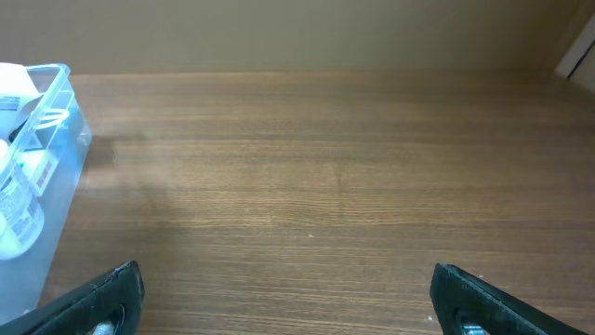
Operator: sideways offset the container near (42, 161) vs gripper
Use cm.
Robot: My estimate is 25.1 cm to the left.
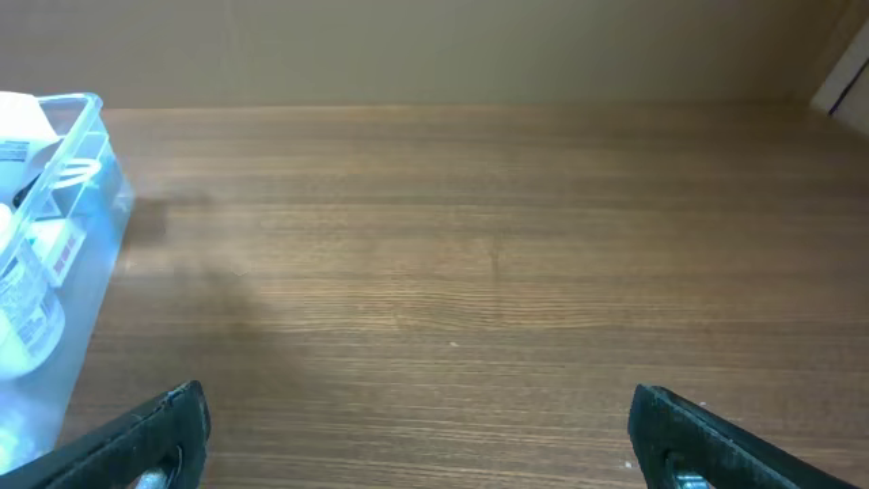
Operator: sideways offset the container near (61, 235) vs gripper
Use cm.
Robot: My estimate is 25.0 cm to the left.
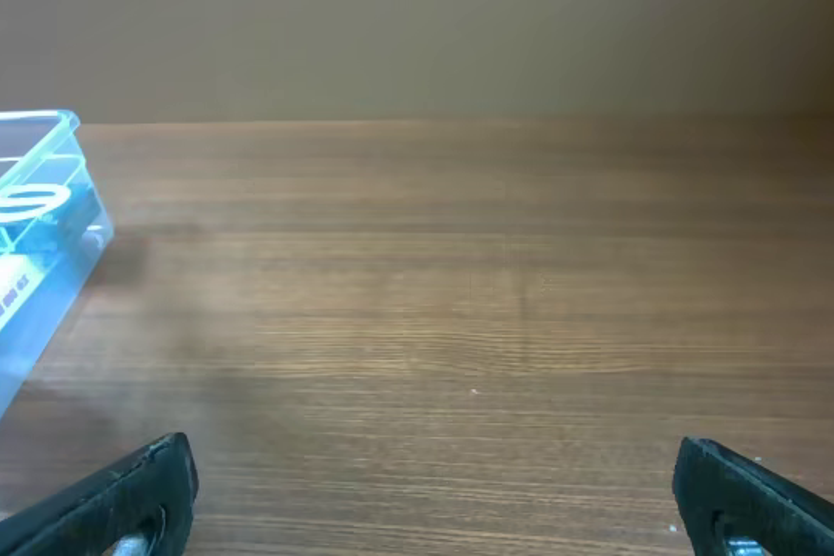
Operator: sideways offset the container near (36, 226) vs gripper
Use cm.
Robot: My estimate is 26.2 cm to the left.
